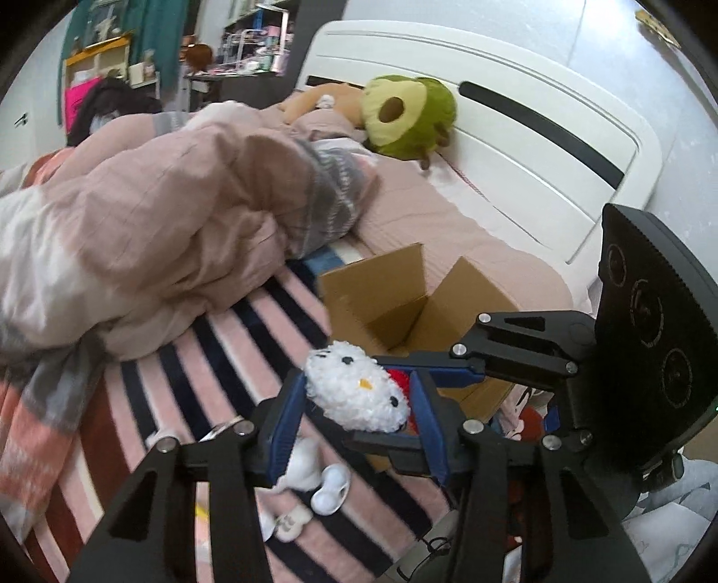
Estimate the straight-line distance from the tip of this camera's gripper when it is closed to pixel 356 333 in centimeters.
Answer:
8.4

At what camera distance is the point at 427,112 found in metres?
0.54

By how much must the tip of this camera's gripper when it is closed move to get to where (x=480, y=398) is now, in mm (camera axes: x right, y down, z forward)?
(113, 53, 95)

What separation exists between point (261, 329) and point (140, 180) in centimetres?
26.6

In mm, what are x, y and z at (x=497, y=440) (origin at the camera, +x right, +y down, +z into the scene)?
(42, 41, 68)

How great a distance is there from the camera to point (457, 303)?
1.058 feet

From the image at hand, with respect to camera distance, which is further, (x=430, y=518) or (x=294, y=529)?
(x=430, y=518)

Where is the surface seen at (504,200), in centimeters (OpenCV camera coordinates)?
(40.4, -28.5, 64.4)

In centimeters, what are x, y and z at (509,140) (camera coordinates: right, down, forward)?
(40.9, -44.2, 56.2)

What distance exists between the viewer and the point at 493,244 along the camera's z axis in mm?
529

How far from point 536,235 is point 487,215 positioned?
15.9cm

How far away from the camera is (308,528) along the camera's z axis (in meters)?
0.22

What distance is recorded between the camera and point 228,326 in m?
0.38

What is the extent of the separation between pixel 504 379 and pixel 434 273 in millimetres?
344

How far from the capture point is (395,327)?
352 mm

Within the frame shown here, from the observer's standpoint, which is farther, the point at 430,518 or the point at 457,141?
the point at 457,141

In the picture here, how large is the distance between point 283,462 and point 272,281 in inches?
16.06

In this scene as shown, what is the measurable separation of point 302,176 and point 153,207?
8.86 inches

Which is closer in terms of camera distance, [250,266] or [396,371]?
[396,371]

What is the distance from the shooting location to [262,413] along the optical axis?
0.286ft

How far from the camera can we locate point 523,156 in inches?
21.83

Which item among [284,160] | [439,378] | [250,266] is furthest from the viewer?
[250,266]

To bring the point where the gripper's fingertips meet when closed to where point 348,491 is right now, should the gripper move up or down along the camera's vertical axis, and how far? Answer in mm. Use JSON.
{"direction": "down", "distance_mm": 178}

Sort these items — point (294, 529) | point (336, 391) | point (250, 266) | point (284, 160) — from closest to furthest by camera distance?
point (336, 391) < point (294, 529) < point (284, 160) < point (250, 266)

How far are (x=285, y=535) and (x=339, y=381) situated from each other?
23.3 centimetres

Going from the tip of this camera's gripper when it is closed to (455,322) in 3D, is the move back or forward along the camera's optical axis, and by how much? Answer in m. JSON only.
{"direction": "forward", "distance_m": 0.197}

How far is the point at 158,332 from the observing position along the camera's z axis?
1.021ft
